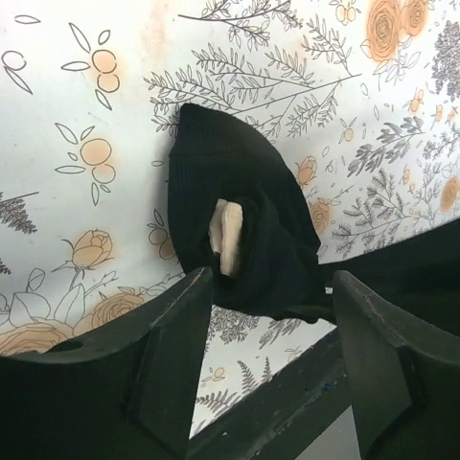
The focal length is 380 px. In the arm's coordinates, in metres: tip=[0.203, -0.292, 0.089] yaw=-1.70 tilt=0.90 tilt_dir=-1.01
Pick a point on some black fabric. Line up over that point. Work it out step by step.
Black fabric: at (221, 158)
Spot straight below the gripper: (208, 247)
Gap right in the image ≈ 0.018 m
Gap up in the image ≈ 0.040 m
Image right, in the arm's axes = (cos(yaw), sin(yaw)) = (cos(-1.70), sin(-1.70)) = (-0.129, -0.992)
Image up, in the arm's axes = (-sin(yaw), cos(yaw)) = (0.992, -0.129)
Move = gap right · image right + gap up · image up = 0.018 · (-0.129, -0.992) + 0.040 · (0.992, -0.129) = (0.037, -0.023) m
Target = tip + move = (0.203, -0.292) + (0.037, -0.023) = (0.240, -0.315) m
Distance to move = √(0.037² + (-0.023)²) = 0.044 m
Lined up to begin with (within 0.02 m)? 0.044 ≥ 0.02, so no
